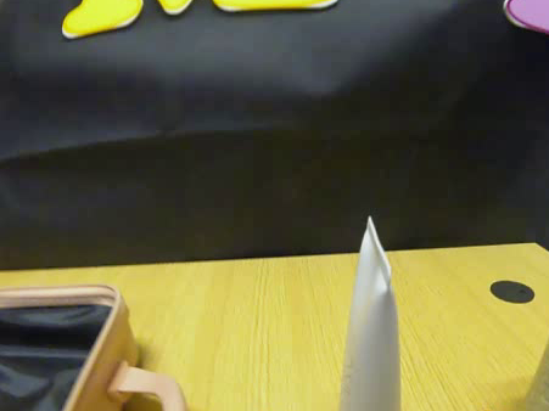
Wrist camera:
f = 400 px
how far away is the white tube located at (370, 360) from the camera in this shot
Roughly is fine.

Around 138 mm.

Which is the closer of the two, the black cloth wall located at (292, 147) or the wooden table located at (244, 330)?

The wooden table, by the look of it.

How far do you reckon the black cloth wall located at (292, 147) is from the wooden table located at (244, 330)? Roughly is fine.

roughly 232 mm

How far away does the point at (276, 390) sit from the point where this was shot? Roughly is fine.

Maybe 249 mm.

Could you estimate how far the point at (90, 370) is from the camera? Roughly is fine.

Around 192 mm.

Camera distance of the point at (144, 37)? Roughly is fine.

That's 401 mm.

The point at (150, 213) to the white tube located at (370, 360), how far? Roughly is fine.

It's about 386 mm.

